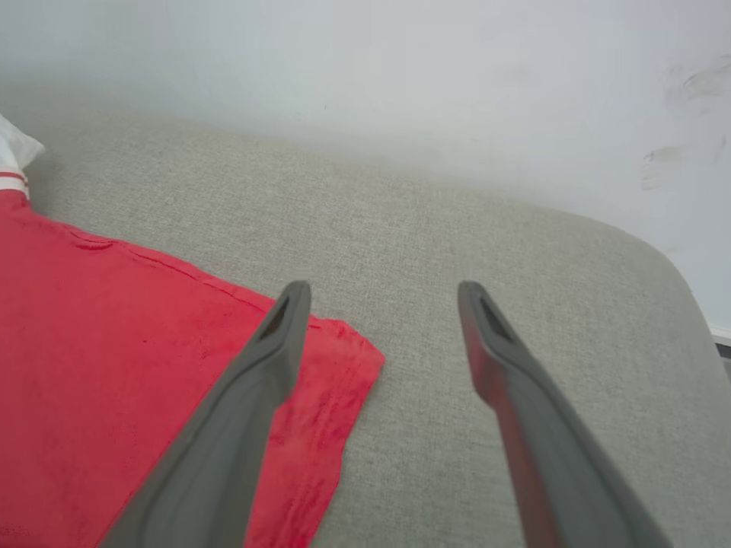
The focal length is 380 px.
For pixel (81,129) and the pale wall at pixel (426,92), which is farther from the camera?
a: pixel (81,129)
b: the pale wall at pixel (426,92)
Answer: b
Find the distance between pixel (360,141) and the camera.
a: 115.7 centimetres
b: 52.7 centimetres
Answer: b
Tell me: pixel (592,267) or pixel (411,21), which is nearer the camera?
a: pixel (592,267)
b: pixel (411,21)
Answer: a
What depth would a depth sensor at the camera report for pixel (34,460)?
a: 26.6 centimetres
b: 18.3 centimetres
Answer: b
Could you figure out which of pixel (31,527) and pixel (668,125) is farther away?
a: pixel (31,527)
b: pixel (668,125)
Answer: b
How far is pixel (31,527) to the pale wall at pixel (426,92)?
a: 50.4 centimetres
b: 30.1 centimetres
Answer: a
